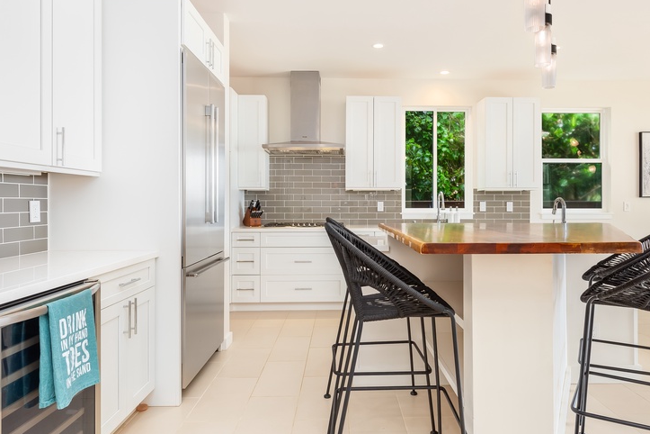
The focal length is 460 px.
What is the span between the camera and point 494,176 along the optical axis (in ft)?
17.3

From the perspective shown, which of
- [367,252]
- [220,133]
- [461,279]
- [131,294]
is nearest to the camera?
[367,252]

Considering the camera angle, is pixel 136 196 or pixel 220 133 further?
pixel 220 133

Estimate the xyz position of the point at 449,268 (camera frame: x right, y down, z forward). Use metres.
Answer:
(0.77, 0.32, 2.79)

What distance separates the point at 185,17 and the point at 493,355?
244cm

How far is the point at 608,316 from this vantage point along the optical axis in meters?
2.79

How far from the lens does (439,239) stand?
172 cm

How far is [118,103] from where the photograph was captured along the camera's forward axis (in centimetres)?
263

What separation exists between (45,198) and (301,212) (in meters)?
3.18

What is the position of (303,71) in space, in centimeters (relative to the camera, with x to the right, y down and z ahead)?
(-24, -165, 518)

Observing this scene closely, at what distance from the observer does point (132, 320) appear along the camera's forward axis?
2333mm

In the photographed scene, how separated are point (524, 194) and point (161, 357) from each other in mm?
4599

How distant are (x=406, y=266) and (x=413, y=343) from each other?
17.6 inches

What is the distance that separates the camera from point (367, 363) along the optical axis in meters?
2.78

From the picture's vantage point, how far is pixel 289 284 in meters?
4.89

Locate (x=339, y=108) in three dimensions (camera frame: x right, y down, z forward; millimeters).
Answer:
(179, -1315, 5520)

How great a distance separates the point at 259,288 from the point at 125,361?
263 cm

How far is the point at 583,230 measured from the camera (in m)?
2.31

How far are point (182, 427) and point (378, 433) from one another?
991 millimetres

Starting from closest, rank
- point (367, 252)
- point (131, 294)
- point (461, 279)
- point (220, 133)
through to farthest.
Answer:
point (367, 252), point (131, 294), point (461, 279), point (220, 133)

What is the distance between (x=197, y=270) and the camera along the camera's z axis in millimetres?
2836

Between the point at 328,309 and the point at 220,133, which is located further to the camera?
the point at 328,309
